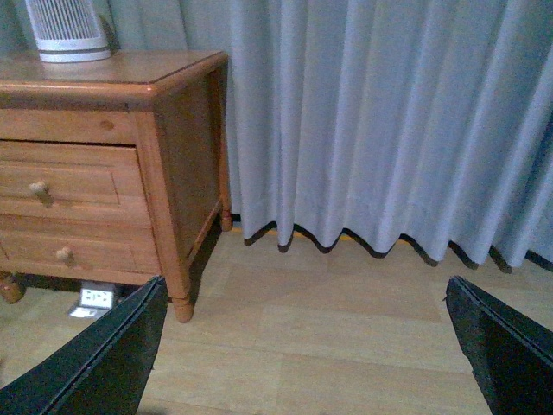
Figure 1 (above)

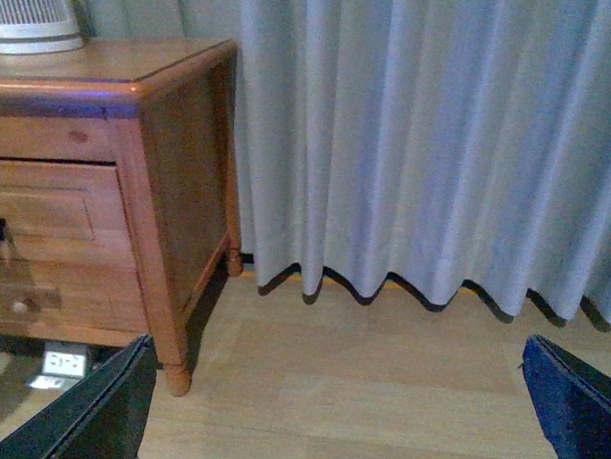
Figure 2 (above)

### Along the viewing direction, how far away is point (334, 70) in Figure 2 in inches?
Roughly 30.1 inches from the viewpoint.

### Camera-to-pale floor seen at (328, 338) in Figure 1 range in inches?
Its depth is about 28.9 inches.

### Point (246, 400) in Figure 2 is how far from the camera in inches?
Approximately 29.4 inches.

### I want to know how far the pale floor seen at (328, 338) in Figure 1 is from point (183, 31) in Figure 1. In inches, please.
Straight line: 29.4 inches.

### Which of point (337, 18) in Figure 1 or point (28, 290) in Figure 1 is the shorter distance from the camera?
That's point (337, 18) in Figure 1.

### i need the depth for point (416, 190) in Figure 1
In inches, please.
Maybe 34.0 inches.

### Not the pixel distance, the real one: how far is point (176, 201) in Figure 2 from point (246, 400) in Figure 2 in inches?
About 14.2 inches, straight-line.

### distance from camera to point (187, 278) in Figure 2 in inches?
Its depth is about 26.6 inches.

